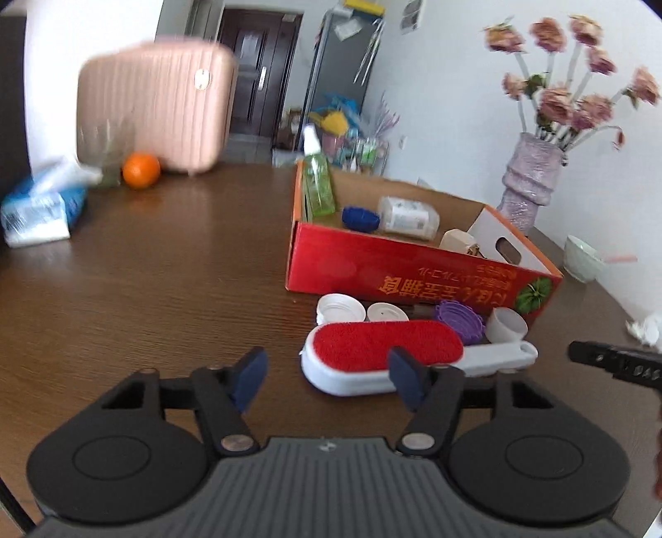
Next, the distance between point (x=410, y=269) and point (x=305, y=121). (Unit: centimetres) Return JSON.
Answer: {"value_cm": 298.9}
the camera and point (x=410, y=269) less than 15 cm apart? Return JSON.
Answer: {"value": false}
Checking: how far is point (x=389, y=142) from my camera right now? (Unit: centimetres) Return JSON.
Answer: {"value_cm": 204.6}
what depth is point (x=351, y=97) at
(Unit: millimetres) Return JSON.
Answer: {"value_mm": 2699}
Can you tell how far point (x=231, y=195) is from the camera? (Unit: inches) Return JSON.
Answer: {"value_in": 17.8}
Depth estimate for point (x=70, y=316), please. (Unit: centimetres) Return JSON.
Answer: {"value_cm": 19.2}
